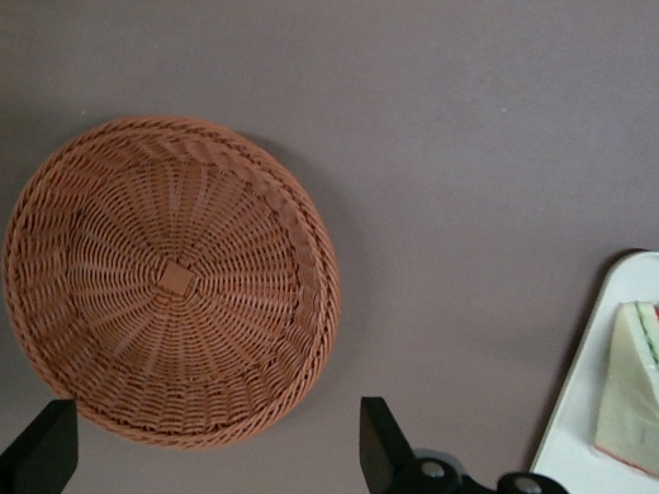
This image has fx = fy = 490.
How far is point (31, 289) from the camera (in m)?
0.439
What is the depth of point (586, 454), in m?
0.456
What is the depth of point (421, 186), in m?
0.431
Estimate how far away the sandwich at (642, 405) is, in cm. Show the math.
True size ≈ 13.5 cm
Edge pixels: (642, 303), (642, 470)
Size in the image = 470 − 303 = 167 px
Distance from the camera = focal length × true size / size in the image = 490 × 13.5 / 167 = 39.6 cm
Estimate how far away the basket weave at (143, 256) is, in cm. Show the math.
True size ≈ 28.8 cm
Edge pixels: (41, 168), (303, 394)
Size in the image = √((303 − 41)² + (394 − 168)²) = 346 px
Distance from the camera = focal length × true size / size in the image = 490 × 28.8 / 346 = 40.8 cm
